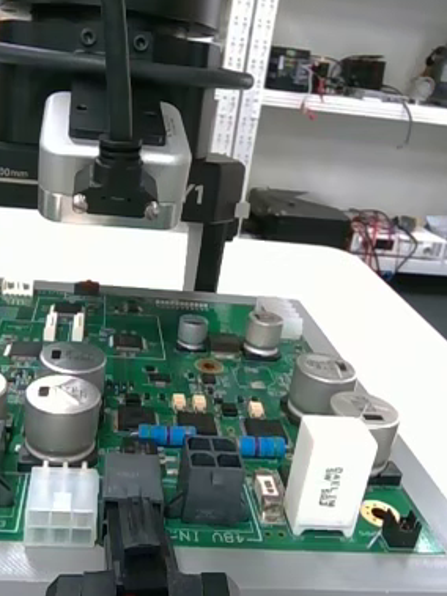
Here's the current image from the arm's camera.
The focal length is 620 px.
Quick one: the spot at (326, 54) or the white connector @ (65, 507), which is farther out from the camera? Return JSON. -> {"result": "spot at (326, 54)"}
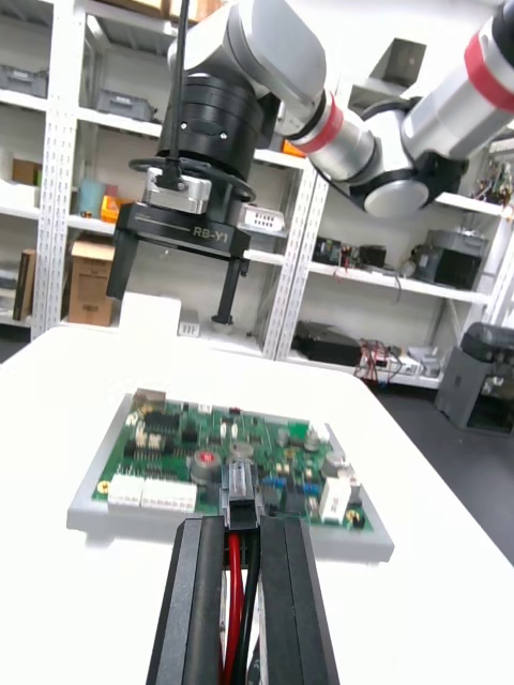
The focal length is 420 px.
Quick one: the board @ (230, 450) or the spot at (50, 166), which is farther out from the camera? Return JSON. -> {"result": "spot at (50, 166)"}
